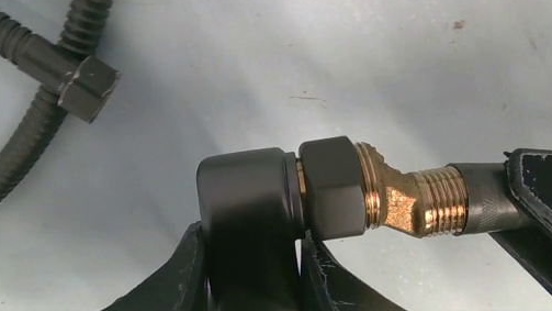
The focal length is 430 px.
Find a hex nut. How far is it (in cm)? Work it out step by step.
Position in the image: (336, 212)
Edge pixels: (328, 139), (338, 237)
Size in pixels = √((338 - 328)² + (237 - 139)²) = 99 px
True size ≈ 2.7 cm
Depth = focal length · true size / size in pixels = 430 · 2.7 / 99 = 11.7 cm
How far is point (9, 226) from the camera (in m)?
0.202
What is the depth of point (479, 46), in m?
0.186
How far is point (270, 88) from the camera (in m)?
0.186
